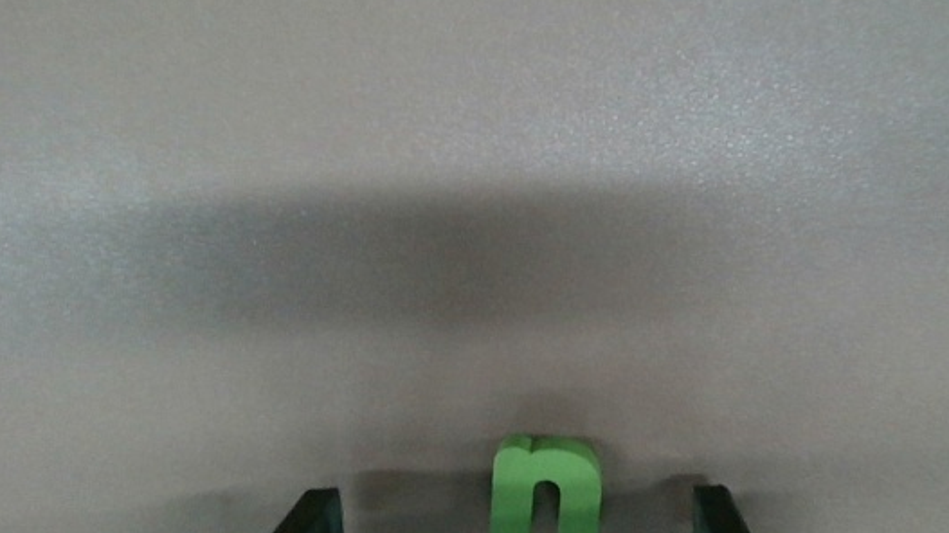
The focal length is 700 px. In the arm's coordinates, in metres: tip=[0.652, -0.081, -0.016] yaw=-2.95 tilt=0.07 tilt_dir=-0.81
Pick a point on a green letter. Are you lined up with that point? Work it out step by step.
Green letter: pixel (526, 461)
Where the gripper would land: (517, 506)
Error right in the image ~ 0.003 m
Error up in the image ~ 0.018 m
Image right, in the arm's axes = (cos(yaw), sin(yaw)) = (cos(-2.95), sin(-2.95)) = (-0.982, -0.190)
Image up, in the arm's axes = (-sin(yaw), cos(yaw)) = (0.190, -0.982)
Move = error right * image right + error up * image up = 0.003 * (-0.982, -0.190) + 0.018 * (0.190, -0.982) = (0.000, -0.018) m
New position = tip + move = (0.652, -0.081) + (0.000, -0.018) = (0.652, -0.099) m
Length of the move = sqrt(0.000**2 + (-0.018)**2) = 0.018 m
Lined up (within 0.02 m)? 0.018 < 0.02, so yes
